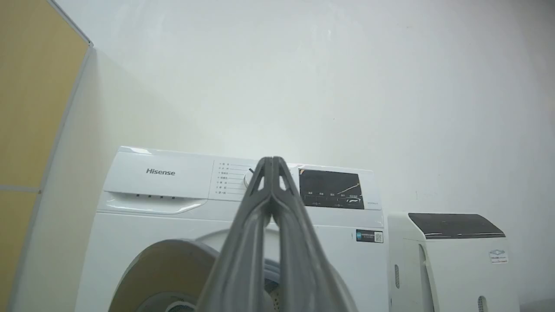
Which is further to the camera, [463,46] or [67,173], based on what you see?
[463,46]

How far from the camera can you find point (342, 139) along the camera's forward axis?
1.077 metres

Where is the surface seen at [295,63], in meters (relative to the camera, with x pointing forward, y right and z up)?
(1.180, 0.111, 0.480)

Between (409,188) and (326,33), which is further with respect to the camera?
(326,33)

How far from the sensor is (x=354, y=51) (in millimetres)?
1237

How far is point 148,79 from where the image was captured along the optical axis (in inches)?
41.70

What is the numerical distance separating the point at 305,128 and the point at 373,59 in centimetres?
61.9

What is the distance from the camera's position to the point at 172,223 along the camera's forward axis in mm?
418

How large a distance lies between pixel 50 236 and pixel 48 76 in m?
0.660

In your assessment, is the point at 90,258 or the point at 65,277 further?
the point at 65,277

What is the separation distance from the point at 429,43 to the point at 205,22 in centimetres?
138.4

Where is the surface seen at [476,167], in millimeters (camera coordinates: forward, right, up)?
(1098, 1091, -103)

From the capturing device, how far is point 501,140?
3.798 feet

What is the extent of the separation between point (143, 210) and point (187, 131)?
2.103 feet

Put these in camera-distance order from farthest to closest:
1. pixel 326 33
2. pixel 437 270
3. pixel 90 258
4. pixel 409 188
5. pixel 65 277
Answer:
pixel 326 33 > pixel 409 188 > pixel 65 277 > pixel 437 270 > pixel 90 258

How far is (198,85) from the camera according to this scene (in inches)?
42.63

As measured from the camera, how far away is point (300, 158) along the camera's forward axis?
1.018 m

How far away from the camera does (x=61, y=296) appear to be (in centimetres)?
74.4

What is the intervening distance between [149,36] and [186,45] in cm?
20.7

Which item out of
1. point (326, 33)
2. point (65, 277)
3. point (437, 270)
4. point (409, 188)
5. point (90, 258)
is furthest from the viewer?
point (326, 33)

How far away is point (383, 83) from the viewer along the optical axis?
47.01 inches

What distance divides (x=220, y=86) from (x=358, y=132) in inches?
29.72

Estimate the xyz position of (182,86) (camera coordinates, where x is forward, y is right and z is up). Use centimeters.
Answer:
(107.1, -46.7, 31.5)
